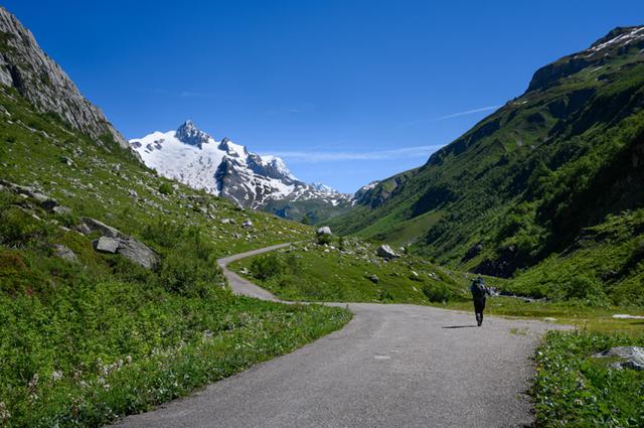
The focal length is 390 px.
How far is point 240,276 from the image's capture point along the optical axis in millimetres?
46156

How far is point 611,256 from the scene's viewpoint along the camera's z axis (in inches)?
2367

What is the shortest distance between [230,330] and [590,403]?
1525 cm

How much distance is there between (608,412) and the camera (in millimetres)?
6504

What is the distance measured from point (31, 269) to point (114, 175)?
52.5 m

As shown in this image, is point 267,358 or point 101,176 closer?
point 267,358

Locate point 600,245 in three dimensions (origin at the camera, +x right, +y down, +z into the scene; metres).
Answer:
(49.82, 5.59, 70.56)

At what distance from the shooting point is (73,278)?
1984 centimetres

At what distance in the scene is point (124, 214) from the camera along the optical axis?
37.7m

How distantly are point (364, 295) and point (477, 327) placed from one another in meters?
30.0

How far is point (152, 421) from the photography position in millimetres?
8805

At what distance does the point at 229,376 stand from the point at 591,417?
968cm

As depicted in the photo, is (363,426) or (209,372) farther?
(209,372)

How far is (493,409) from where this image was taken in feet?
29.5

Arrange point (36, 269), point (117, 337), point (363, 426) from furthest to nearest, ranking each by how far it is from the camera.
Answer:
1. point (36, 269)
2. point (117, 337)
3. point (363, 426)

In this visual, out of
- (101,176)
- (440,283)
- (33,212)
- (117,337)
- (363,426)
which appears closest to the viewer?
(363,426)

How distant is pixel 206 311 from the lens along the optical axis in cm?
2258

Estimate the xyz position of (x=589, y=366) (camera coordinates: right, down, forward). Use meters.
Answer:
(6.58, 3.74, 9.71)

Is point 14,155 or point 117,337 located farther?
point 14,155

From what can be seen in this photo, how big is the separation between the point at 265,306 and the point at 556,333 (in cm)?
1828

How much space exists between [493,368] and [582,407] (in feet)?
17.4

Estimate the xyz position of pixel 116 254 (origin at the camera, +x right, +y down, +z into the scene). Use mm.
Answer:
(-13103, 2563, 25094)

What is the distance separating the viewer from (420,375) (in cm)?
1176
